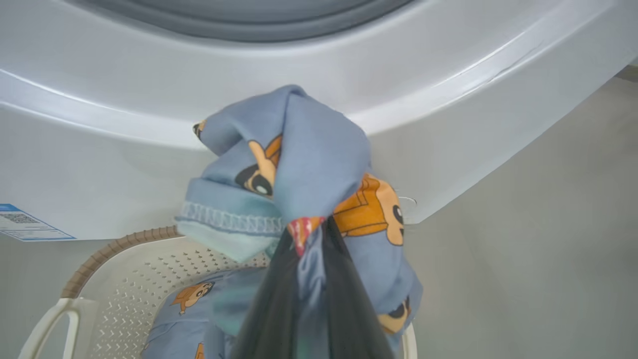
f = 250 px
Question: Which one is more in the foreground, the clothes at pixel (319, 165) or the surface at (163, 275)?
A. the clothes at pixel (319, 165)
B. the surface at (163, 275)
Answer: A

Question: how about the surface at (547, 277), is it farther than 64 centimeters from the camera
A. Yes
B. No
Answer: B

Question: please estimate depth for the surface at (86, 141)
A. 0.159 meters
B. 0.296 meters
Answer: A

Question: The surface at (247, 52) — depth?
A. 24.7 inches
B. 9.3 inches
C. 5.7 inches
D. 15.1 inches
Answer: C

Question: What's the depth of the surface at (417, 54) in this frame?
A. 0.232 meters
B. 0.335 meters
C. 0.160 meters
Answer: C

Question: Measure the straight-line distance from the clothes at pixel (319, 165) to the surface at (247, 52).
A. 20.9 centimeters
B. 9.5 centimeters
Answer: B

